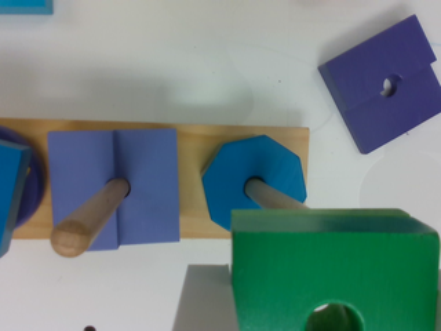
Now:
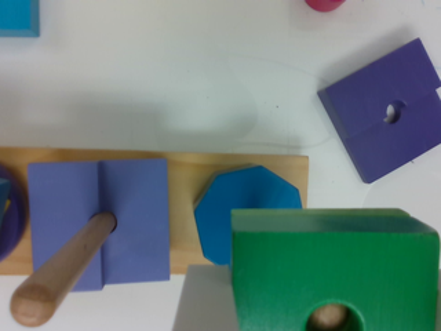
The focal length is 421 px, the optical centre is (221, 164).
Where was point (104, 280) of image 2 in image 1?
[119, 240]
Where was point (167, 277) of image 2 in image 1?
[177, 240]
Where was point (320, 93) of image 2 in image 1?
[320, 67]
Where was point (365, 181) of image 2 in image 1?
[362, 152]
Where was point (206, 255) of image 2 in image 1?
[213, 219]
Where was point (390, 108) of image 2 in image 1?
[387, 82]
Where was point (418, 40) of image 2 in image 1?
[414, 17]
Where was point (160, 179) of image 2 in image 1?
[170, 148]
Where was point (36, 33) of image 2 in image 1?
[50, 11]
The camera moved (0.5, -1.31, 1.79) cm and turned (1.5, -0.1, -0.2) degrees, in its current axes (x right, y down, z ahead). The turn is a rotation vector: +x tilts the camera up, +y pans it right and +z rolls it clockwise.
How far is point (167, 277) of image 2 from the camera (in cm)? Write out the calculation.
Match in image 1: (177, 240)
Lens distortion: small
Corrected for the turn = (177, 240) rotated by (-1.5, 0.1, 0.2) degrees = (177, 251)
Parallax in y = 251 - 277 = -26 px
Pixels from centre = 251 - 164 = 87 px
Depth = (focal length · move down - pixels from centre · move ahead) / parallax = (421 · (-1.31) - 87 · 1.79) / (-26) = (-551.51 - 155.73) / (-26) = -707.24 / (-26) = 27.2 cm
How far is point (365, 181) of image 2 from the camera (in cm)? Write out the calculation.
Match in image 1: (362, 152)
Lens distortion: small
Corrected for the turn = (362, 152) rotated by (-1.5, 0.1, 0.2) degrees = (363, 164)
Parallax in y = 164 - 181 = -17 px
Pixels from centre = 164 - 164 = 0 px
Depth = (focal length · move down - pixels from centre · move ahead) / parallax = (421 · (-1.31) - 0 · 1.79) / (-17) = (-551.51 - 0) / (-17) = -551.51 / (-17) = 32.4 cm
